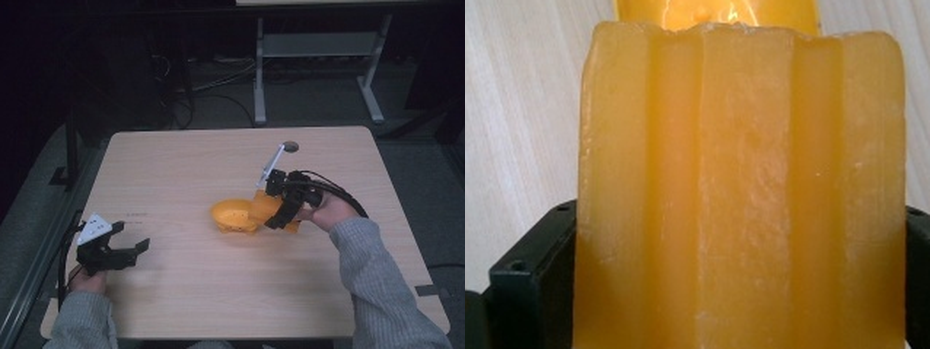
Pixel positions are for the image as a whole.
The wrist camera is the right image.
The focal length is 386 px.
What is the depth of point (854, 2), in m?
0.206
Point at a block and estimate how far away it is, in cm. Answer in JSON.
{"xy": [741, 218], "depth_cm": 7.2}
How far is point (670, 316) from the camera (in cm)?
7.2
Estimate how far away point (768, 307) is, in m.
0.072
